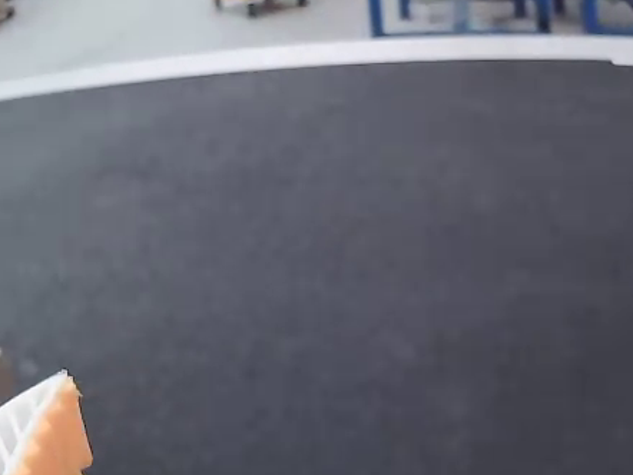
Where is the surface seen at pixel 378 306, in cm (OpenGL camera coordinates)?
(3.8, -4.2, -47.9)

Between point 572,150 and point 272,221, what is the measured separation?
270 mm

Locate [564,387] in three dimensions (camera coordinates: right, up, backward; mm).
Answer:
(129, -78, -391)

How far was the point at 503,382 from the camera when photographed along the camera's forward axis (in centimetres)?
40.1

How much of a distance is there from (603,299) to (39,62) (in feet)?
14.349

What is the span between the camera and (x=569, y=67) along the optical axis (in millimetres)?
885

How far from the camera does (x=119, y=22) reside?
4.898 meters

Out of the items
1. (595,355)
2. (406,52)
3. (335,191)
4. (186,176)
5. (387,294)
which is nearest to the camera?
(595,355)

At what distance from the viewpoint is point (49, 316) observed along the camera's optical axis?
0.514 meters

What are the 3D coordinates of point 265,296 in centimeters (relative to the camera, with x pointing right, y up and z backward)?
(-3.3, -3.8, -50.4)

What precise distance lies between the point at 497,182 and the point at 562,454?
30.9cm

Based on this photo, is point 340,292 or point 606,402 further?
point 340,292

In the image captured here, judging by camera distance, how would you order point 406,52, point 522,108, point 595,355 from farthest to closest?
point 406,52 > point 522,108 > point 595,355

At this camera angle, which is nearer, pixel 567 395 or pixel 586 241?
pixel 567 395

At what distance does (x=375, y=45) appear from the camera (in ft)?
3.441

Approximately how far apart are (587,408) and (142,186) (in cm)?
45.6

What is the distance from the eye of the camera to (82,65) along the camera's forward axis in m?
3.997

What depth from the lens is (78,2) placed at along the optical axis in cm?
572.9

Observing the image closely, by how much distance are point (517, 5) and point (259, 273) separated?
379.2cm

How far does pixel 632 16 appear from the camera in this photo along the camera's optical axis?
12.052 ft

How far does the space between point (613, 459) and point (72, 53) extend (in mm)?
4442

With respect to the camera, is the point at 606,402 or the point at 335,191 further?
the point at 335,191

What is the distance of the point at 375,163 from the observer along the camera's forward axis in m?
0.677
